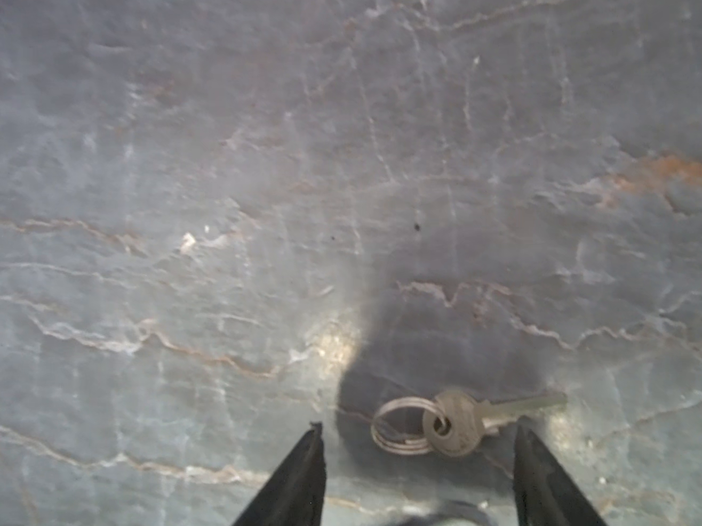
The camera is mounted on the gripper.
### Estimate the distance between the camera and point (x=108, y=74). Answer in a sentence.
It's 11.3 cm away.

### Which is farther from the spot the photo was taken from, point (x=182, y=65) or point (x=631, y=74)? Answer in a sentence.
Point (x=182, y=65) is further away.

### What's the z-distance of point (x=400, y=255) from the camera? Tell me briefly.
Around 9.8 cm.

